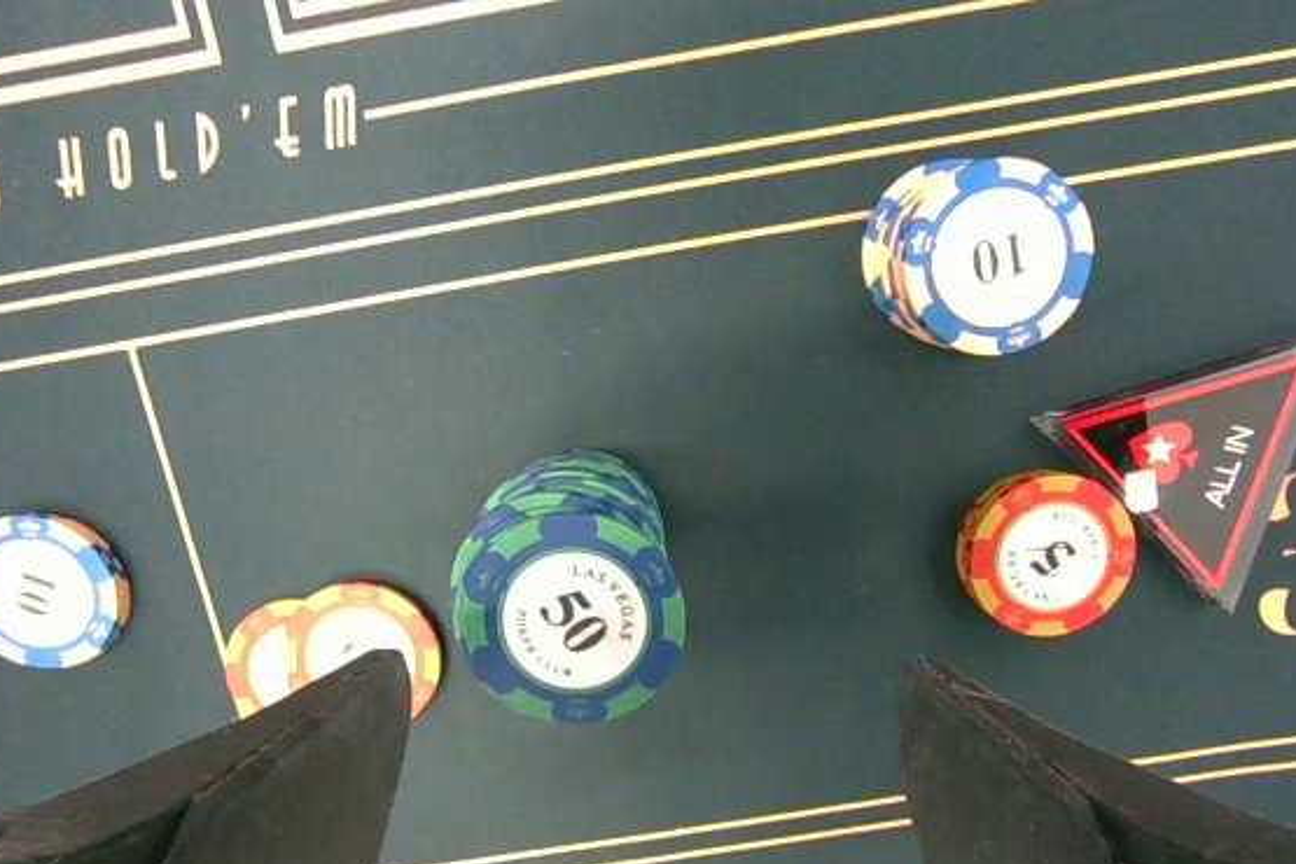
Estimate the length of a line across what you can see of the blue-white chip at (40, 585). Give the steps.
Physical span ≈ 4.0 cm
Edge pixels: (40, 514), (40, 666)
Span in the image = 666 - 514 = 152 px
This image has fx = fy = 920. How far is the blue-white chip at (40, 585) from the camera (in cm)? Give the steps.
Distance = focal length * physical span / span in the image = 920 * 4.0 / 152 = 24.2 cm
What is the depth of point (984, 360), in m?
0.220
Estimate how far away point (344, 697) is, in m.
0.120
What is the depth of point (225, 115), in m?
0.206
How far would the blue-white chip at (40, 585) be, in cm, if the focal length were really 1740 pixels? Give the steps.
Distance = focal length * physical span / span in the image = 1740 * 4.0 / 152 = 45.8 cm
